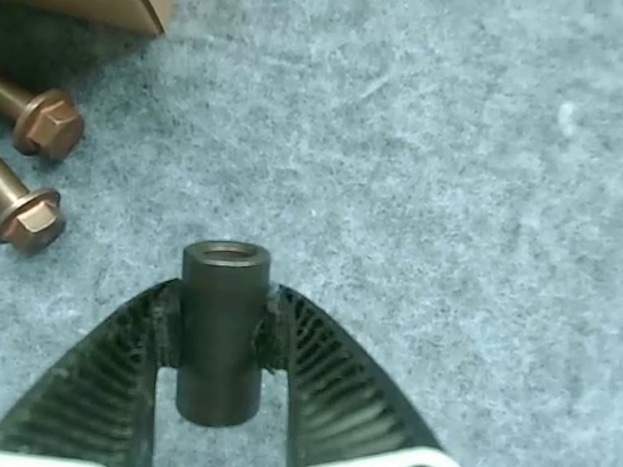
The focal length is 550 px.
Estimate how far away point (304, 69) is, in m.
0.158
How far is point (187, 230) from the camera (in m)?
0.157
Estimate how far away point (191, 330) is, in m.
0.112
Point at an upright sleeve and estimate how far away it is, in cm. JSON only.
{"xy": [222, 339], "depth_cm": 11.0}
